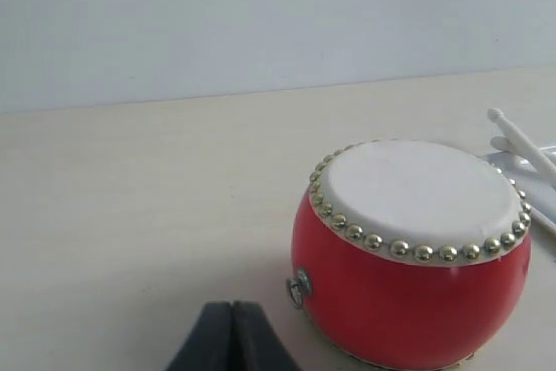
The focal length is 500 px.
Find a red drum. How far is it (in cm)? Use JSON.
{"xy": [411, 244], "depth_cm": 25.9}
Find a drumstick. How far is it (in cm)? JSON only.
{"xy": [526, 148], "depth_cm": 49.0}
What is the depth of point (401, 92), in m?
0.668
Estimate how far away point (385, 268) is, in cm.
26.4
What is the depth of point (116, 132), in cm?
60.5
